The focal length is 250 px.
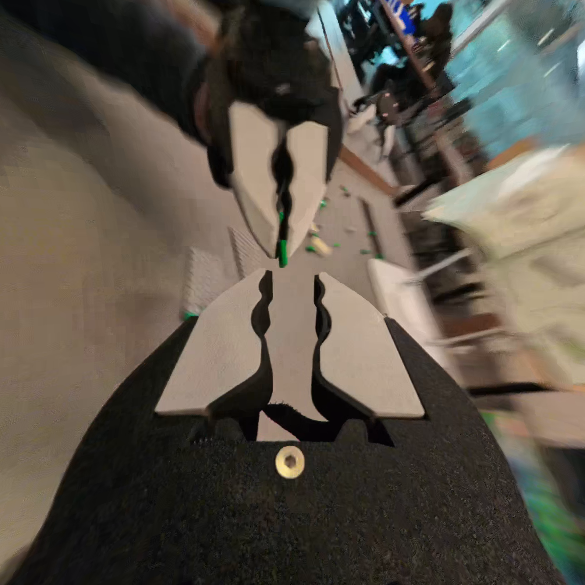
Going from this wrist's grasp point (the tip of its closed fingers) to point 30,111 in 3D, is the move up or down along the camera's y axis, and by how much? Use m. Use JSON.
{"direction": "up", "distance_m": 0.147}

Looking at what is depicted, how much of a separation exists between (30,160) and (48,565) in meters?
0.281

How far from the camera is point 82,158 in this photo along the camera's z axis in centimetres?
22.6

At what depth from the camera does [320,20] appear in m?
0.922

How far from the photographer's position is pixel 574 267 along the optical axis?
0.334m

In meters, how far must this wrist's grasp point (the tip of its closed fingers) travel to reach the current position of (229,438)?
0.098

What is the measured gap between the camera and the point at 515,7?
3.656m

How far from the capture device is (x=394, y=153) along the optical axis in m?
3.795

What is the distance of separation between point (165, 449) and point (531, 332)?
45.9 centimetres

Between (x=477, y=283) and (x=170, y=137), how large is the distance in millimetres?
2061

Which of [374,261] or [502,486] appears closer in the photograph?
[502,486]

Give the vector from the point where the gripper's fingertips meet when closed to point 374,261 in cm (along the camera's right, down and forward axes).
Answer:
(17.0, -5.5, 36.6)

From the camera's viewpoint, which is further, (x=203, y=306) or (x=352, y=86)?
(x=352, y=86)

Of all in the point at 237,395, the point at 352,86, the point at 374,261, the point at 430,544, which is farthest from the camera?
the point at 352,86

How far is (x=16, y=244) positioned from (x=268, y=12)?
231 mm

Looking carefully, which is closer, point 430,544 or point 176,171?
point 430,544

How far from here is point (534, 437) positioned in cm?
255.4

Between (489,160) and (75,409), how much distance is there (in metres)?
5.265

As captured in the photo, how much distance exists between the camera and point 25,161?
19.7 cm

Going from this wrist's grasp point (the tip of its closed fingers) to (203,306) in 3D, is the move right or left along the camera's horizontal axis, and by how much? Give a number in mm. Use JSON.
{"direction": "left", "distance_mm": 89}

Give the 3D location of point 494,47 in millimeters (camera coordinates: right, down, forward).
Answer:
(3150, -3819, 3819)

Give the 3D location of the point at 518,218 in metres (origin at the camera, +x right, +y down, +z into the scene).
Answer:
(0.312, -0.102, 0.339)

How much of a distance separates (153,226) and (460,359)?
2.731 metres

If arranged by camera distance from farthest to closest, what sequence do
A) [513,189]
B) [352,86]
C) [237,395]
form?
1. [352,86]
2. [513,189]
3. [237,395]

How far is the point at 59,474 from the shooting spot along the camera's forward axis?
0.150 meters

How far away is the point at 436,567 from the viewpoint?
0.038 meters

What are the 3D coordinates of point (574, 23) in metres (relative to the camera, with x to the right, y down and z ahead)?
(3.647, -3.482, 3.171)
